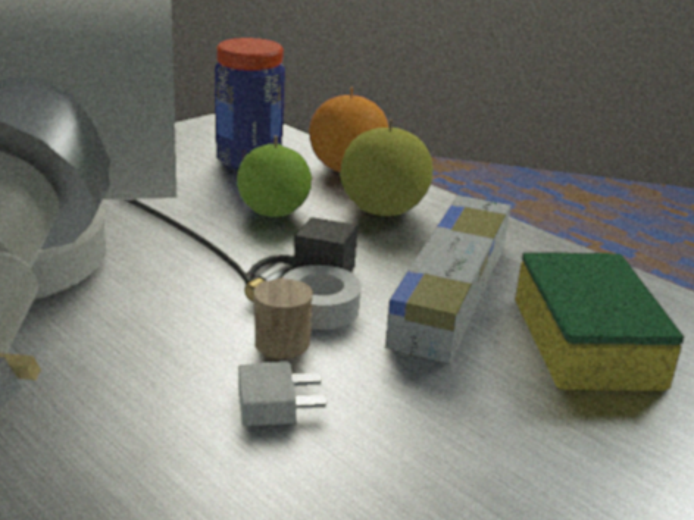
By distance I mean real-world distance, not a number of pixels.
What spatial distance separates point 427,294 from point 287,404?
126 millimetres

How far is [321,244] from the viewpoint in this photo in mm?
629

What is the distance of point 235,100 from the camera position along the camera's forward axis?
79.7 cm

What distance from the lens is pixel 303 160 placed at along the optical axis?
2.399ft

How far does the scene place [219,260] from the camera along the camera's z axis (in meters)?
0.672

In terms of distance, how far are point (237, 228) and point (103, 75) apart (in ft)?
1.034

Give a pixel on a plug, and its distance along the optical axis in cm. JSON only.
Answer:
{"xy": [274, 394], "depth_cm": 49.9}

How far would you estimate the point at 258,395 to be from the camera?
19.57 inches

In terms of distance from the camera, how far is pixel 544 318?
1.875 ft

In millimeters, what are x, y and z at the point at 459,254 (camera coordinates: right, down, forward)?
(78, -4, 621)

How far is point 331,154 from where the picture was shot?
81.2 centimetres

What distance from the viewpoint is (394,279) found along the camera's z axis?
661 millimetres

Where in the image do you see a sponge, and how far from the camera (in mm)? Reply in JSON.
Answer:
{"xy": [597, 322], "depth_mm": 544}

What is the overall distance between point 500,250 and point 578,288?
12.6 centimetres

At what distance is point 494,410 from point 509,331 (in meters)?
0.093

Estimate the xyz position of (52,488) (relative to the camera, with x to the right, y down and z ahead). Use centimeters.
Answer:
(-14.8, 11.5, 44.5)

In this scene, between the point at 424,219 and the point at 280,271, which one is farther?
the point at 424,219

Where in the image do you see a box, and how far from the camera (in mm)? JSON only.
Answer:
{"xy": [447, 281], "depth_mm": 585}
